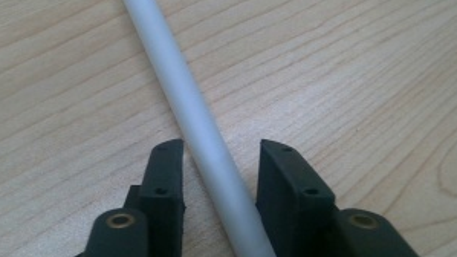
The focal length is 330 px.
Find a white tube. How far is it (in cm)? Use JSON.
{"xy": [199, 130], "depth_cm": 11.5}
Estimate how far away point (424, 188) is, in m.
0.118
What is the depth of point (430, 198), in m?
0.117
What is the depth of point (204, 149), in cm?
11.4
